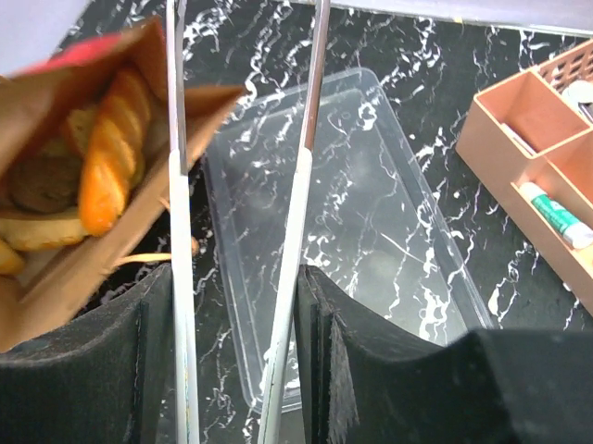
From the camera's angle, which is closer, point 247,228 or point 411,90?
point 247,228

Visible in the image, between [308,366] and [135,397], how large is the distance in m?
0.047

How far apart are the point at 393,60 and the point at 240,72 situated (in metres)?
0.213

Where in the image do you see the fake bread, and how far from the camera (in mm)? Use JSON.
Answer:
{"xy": [108, 153], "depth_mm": 336}

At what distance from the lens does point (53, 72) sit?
27.0 centimetres

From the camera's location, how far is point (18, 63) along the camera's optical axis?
0.649 metres

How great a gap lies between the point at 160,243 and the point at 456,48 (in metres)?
0.458

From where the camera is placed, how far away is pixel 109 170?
0.335 m

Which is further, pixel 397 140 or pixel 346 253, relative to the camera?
pixel 397 140

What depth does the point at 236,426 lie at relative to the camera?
0.393m

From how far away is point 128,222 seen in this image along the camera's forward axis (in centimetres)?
33.3

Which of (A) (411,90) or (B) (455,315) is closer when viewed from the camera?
(B) (455,315)

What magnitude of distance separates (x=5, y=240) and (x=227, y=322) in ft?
0.785

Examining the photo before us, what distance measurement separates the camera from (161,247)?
0.483 meters

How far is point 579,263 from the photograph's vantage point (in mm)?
377

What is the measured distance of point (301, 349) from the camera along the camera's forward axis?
0.128 meters

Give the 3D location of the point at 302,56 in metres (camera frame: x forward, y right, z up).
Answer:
(0.578, 0.007, 0.236)

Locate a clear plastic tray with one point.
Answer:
(384, 213)

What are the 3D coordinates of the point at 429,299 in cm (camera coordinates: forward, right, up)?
(42.1, 13.4, -7.9)
